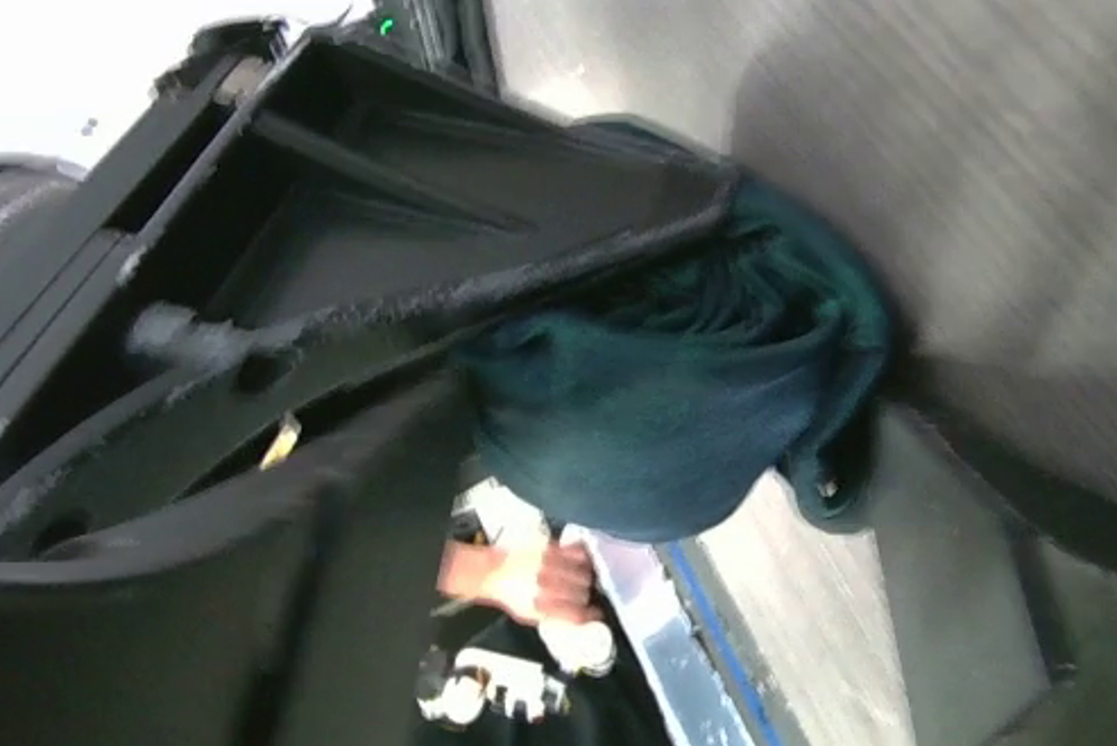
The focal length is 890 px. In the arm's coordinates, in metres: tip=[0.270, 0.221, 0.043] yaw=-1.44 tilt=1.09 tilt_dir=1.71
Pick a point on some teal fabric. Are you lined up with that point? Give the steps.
Teal fabric: pixel (640, 402)
Where the gripper would land if lowered vertically: (831, 322)
Error right in the picture ≈ 0.004 m
Error up in the picture ≈ 0.008 m (measured parallel to the ground, though from here the point appears below the landing spot)
Picture right, in the arm's axes = (cos(yaw), sin(yaw)) = (cos(-1.44), sin(-1.44)) = (0.130, -0.991)
Picture up, in the arm's axes = (-sin(yaw), cos(yaw)) = (0.991, 0.130)
Move = error right × picture right + error up × picture up = 0.004 × (0.130, -0.991) + 0.008 × (0.991, 0.130) = (0.008, -0.003) m
Target = tip + move = (0.270, 0.221) + (0.008, -0.003) = (0.278, 0.218) m
Distance to move = √(0.008² + (-0.003)²) = 0.009 m
Lined up (within 0.02 m)? 0.009 < 0.02, so yes
